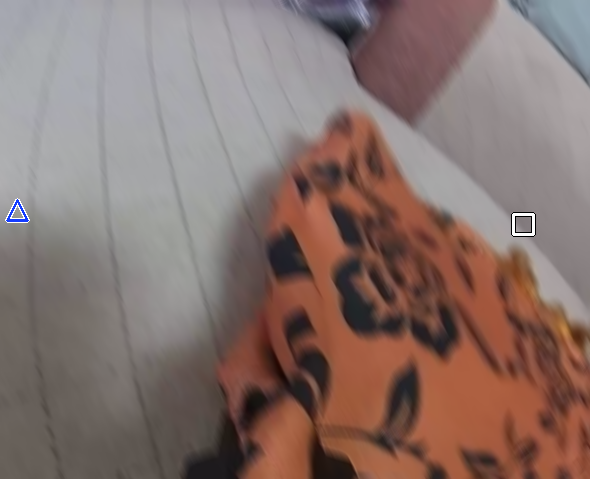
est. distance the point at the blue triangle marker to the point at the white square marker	492 mm
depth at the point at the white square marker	417 mm
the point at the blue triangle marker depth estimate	131 mm
